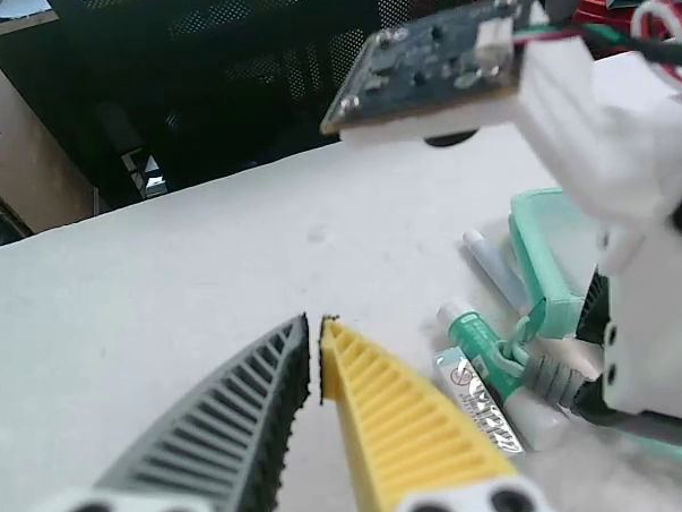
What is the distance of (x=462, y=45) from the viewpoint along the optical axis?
0.10 metres

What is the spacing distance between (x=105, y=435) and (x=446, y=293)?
0.665ft

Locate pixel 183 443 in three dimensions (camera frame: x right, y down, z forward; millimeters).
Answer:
(-28, 33, 91)

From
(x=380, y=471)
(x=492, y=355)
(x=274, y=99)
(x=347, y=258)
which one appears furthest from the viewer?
(x=274, y=99)

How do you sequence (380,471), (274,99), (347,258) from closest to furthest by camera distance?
1. (380,471)
2. (347,258)
3. (274,99)

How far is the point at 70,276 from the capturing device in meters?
0.39

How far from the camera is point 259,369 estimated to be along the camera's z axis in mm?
116

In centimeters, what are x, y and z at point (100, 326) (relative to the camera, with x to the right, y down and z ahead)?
(-15.9, 4.7, 34.0)

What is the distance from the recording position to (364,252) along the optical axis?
34.4 cm

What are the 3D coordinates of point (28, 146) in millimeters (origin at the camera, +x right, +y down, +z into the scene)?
(-650, -227, 1072)

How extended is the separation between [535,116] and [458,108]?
0.01 meters

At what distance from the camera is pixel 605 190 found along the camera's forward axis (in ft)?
0.32

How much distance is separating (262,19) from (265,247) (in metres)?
0.27

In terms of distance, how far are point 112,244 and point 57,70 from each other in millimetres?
936

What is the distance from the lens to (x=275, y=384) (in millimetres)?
108

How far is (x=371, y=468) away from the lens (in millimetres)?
90

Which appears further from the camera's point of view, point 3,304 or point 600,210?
point 3,304

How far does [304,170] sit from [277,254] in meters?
0.11

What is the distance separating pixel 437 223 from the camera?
1.152 feet

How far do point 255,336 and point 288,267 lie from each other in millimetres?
60

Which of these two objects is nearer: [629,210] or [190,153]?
[629,210]

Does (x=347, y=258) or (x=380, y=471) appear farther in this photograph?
(x=347, y=258)

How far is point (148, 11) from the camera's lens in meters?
0.47
